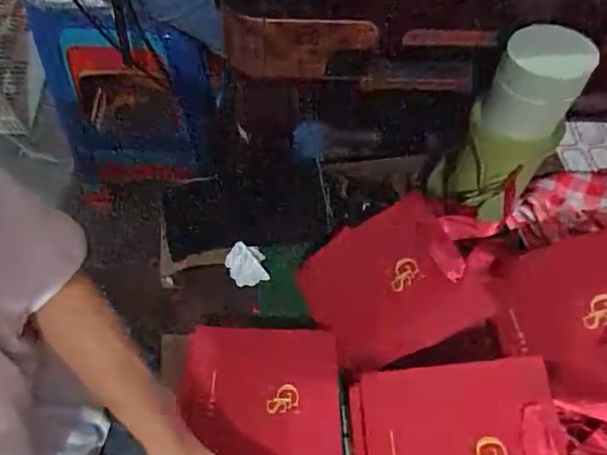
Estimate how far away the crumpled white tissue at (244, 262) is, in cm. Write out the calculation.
Opposite edges: (241, 241), (241, 288)
Physical span ~ 5.2 cm
Span in pixels = 288 - 241 = 47 px
Focal length ~ 500 px
Distance = focal length * physical span / span in pixels = 500 * 5.2 / 47 = 55.3 cm
